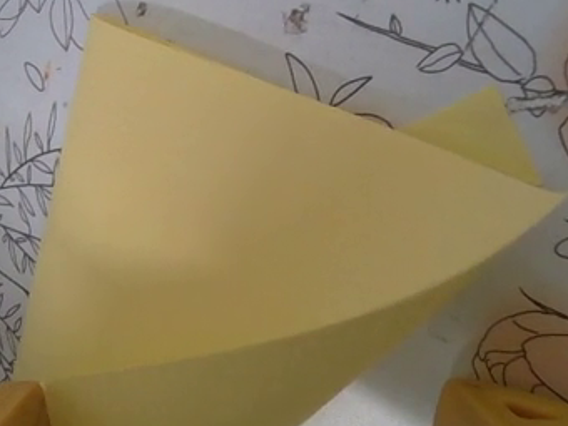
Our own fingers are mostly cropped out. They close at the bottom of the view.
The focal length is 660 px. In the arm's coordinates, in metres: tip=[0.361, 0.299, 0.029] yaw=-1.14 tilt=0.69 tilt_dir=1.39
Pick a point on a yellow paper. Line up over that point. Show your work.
Yellow paper: at (249, 239)
Where the gripper would land: (266, 399)
Offset right in the picture ≈ -0.006 m
Offset up in the picture ≈ 0.023 m
Picture right, in the arm's axes = (cos(yaw), sin(yaw)) = (cos(-1.14), sin(-1.14)) = (0.418, -0.909)
Picture up, in the arm's axes = (-sin(yaw), cos(yaw)) = (0.909, 0.418)
Move = offset right × picture right + offset up × picture up = -0.006 × (0.418, -0.909) + 0.023 × (0.909, 0.418) = (0.018, 0.015) m
Target = tip + move = (0.361, 0.299) + (0.018, 0.015) = (0.379, 0.314) m
Length of the move = √(0.018² + 0.015²) = 0.023 m
Lined up already (within 0.02 m)? 0.023 ≥ 0.02, so no
